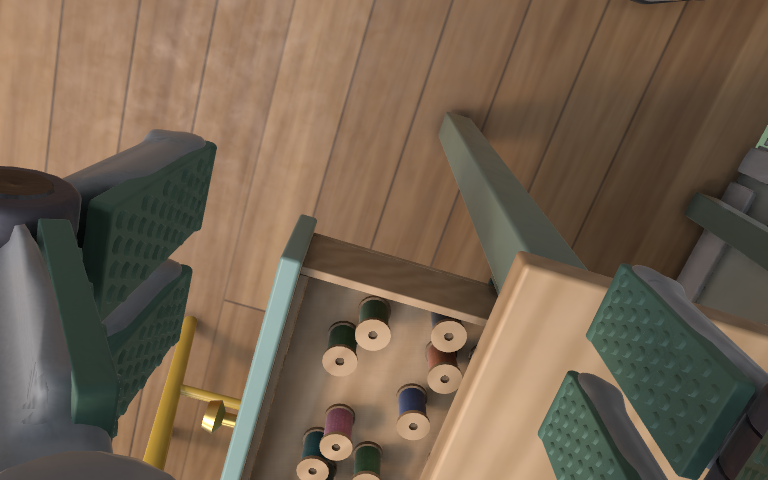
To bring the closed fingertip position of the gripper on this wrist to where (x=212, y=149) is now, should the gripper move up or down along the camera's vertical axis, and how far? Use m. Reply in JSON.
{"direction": "up", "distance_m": 0.036}

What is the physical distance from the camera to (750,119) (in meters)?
1.071

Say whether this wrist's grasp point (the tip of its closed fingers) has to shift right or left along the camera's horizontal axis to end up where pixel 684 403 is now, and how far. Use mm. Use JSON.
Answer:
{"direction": "right", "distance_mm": 49}

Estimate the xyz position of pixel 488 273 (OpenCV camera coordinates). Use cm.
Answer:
(21.6, 6.9, 119.1)

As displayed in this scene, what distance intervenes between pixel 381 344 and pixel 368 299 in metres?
0.047

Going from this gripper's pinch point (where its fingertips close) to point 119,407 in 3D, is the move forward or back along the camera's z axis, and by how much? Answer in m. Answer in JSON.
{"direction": "back", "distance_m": 0.021}

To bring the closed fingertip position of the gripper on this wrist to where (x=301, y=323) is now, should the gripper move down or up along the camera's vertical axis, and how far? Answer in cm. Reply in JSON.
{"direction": "down", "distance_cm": 5.9}

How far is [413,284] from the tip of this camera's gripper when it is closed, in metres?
0.337

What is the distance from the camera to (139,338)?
4.28 inches

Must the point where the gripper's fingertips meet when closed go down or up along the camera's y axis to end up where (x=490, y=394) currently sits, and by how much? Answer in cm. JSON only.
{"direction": "down", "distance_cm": 9.1}

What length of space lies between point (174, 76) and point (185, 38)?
7.2 cm

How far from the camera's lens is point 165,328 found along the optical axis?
123 millimetres

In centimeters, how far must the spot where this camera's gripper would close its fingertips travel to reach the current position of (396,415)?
45.9

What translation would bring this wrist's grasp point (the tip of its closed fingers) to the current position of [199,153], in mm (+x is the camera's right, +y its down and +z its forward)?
(-38, -34, -15)

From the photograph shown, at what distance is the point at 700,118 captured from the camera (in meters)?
1.072

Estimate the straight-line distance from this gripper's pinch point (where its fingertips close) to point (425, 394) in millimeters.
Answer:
440

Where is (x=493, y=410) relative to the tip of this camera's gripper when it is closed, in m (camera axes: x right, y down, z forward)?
(0.076, 0.104, 0.281)

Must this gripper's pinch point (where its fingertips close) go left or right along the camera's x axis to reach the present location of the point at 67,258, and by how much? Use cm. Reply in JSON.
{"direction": "left", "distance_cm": 3.8}

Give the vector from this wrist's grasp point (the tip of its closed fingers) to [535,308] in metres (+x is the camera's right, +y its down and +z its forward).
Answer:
(0.098, 0.028, 0.251)

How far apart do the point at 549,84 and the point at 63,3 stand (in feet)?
2.880
